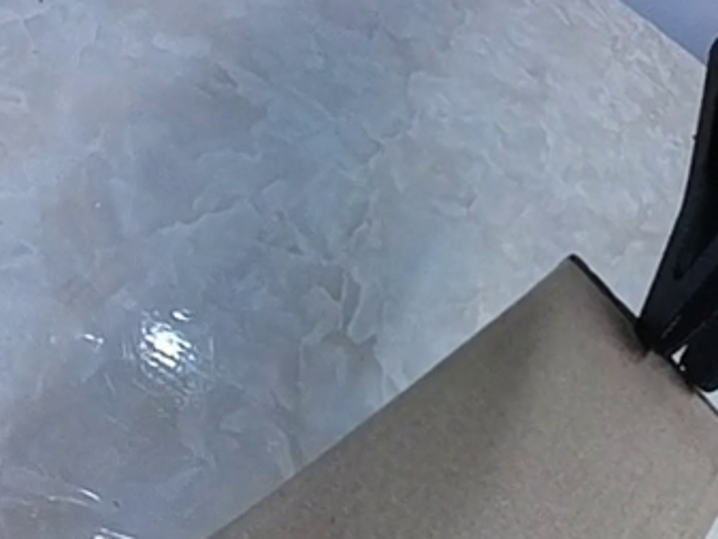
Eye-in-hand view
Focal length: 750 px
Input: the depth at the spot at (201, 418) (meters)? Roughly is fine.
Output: Its depth is about 0.22m.
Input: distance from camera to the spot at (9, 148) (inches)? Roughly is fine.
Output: Estimated at 9in.
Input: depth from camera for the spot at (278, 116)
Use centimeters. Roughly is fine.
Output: I'd say 30cm.
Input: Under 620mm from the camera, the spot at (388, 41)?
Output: yes
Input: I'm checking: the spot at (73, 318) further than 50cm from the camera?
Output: no
